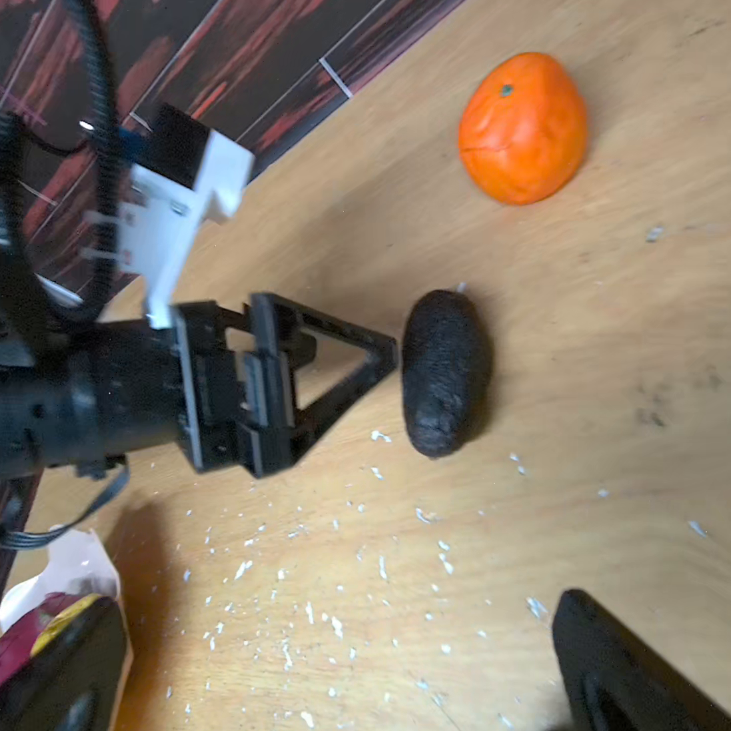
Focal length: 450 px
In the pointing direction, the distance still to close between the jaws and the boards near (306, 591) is 14.2 centimeters.
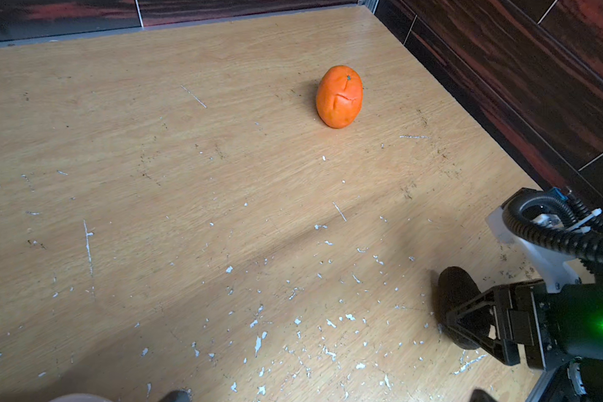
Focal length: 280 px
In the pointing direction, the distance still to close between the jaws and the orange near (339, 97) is 38.1 centimeters.
